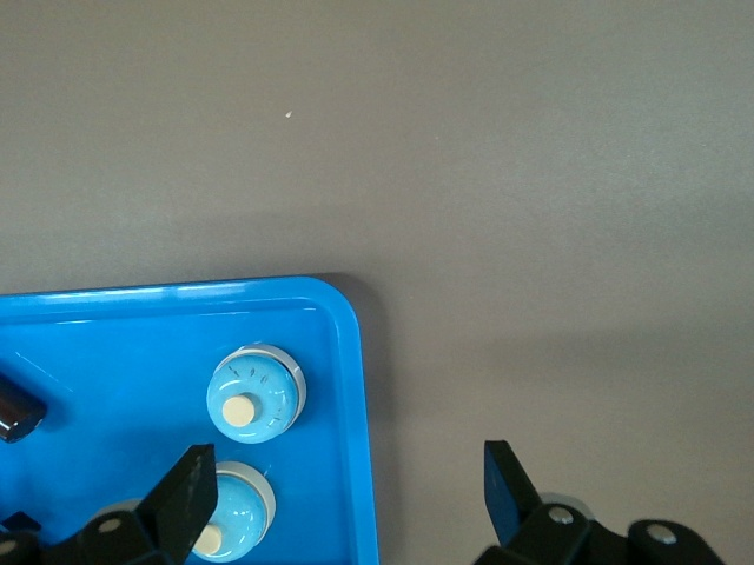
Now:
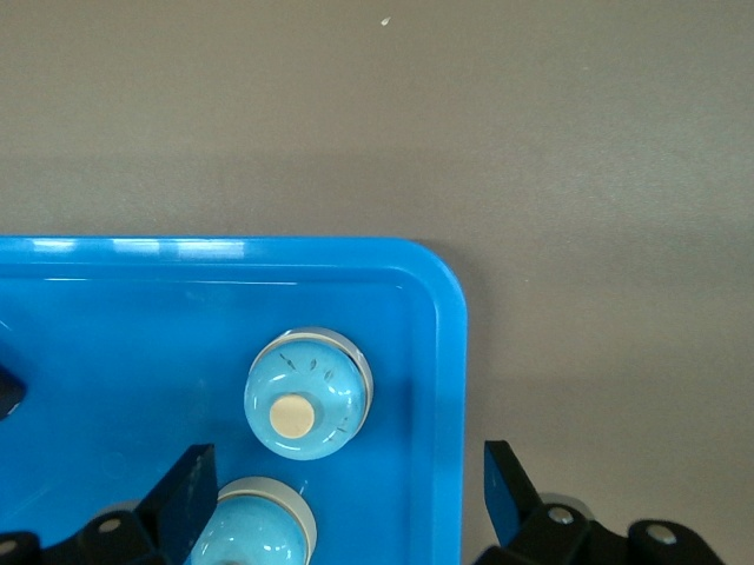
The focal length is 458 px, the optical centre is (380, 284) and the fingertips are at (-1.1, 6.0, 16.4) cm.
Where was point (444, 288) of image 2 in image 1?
[339, 310]
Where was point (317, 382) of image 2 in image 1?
[256, 385]
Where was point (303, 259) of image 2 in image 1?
[239, 296]
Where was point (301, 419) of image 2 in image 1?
[245, 413]
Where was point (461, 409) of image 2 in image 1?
[362, 395]
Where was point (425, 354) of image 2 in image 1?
[336, 357]
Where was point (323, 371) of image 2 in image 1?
[260, 376]
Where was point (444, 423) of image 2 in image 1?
[350, 405]
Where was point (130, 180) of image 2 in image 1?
[113, 244]
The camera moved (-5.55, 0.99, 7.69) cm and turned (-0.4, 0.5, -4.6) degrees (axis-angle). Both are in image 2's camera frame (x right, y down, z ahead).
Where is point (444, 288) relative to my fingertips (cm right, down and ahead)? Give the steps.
In image 1: (339, 310)
Lens distortion: small
With the camera's turn undone = (339, 310) rotated by (0.4, -0.5, 4.6) degrees = (333, 303)
Disparity in x = 333 − 444 = -111 px
Pixels from centre = 333 − 380 = -47 px
Depth = (focal length × move right − pixels from centre × move ahead) / disparity = (458 × (-5.55) − (-47) × 7.69) / (-111) = (-2541.9 − (-361.43)) / (-111) = -2180.47 / (-111) = 19.6 cm
Right of the camera = (x − centre x) × depth / focal length = (444 − 380) × 19.6 / 458 = 2.7 cm
Down from the camera = (y − centre y) × depth / focal length = (288 − 284) × 19.6 / 458 = 0.2 cm
From the fingertips = (right, down, depth) − fingertips = (2.7, 0.2, 19.6) − (-1.1, 6.0, 16.4) = (3.8, -5.8, 3.2) cm
If I closed now, would that point be between the fingertips? no
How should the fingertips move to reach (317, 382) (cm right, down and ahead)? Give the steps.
In image 1: (256, 385)
Lens distortion: small
With the camera's turn undone = (256, 385) rotated by (0.4, -0.5, 4.6) degrees = (244, 371)
Disparity in x = 244 − 317 = -73 px
Pixels from centre = 244 − 380 = -136 px
Depth = (focal length × move right − pixels from centre × move ahead) / disparity = (458 × (-5.55) − (-136) × 7.69) / (-73) = (-2541.9 − (-1045.84)) / (-73) = -1496.06 / (-73) = 20.5 cm
Right of the camera = (x − centre x) × depth / focal length = (317 − 380) × 20.5 / 458 = -2.8 cm
Down from the camera = (y − centre y) × depth / focal length = (382 − 284) × 20.5 / 458 = 4.4 cm
From the fingertips = (right, down, depth) − fingertips = (-2.8, 4.4, 20.5) − (-1.1, 6.0, 16.4) = (-1.7, -1.6, 4.1) cm
If I closed now, would that point be between the fingertips? no
